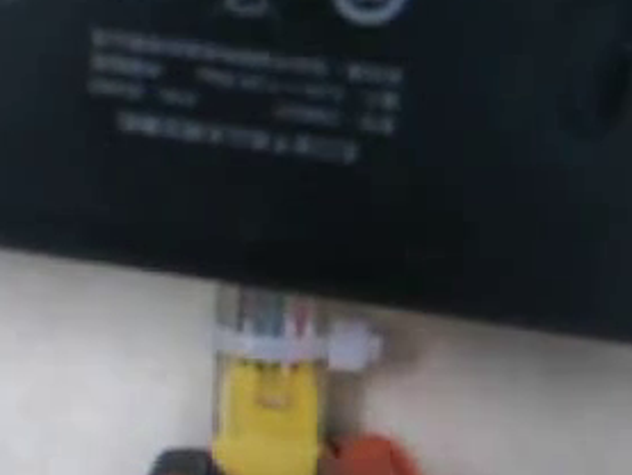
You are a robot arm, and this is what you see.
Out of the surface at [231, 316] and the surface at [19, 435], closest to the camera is the surface at [231, 316].
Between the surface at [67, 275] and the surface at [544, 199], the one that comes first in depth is the surface at [544, 199].
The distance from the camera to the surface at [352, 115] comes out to 9.6 cm.
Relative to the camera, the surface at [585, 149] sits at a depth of 9.6 cm.
